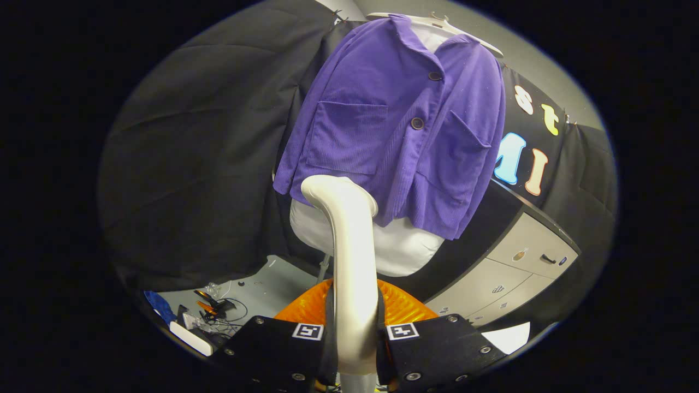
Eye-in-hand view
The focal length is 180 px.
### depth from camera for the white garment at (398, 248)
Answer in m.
0.297

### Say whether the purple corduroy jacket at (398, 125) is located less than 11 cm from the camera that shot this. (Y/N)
N

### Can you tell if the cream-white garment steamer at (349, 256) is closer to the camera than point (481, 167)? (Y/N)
Y

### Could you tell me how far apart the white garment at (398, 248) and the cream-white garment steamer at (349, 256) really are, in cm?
20.0

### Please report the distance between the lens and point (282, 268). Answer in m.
1.218

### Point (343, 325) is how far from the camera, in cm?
8.6

